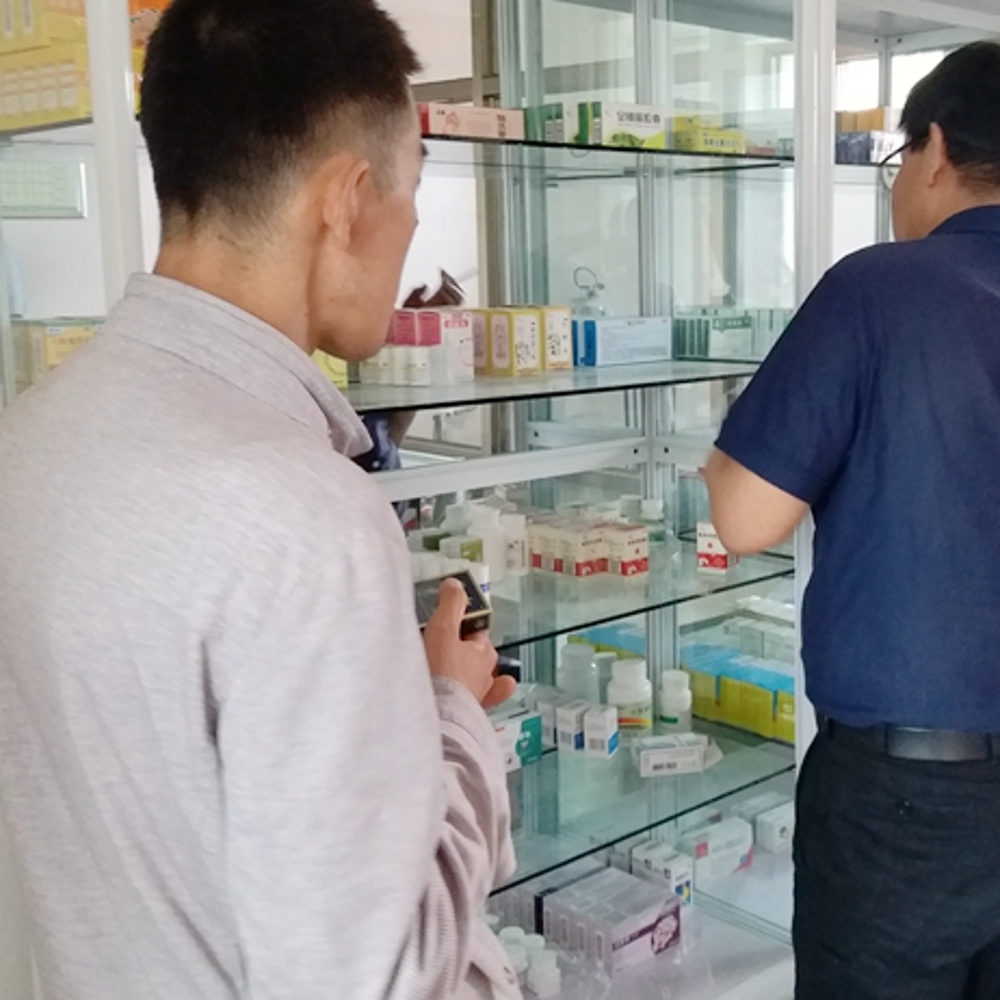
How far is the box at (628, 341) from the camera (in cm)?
184.1
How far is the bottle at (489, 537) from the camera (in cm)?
187.9
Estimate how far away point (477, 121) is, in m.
1.40
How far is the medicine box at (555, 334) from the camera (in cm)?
191.1
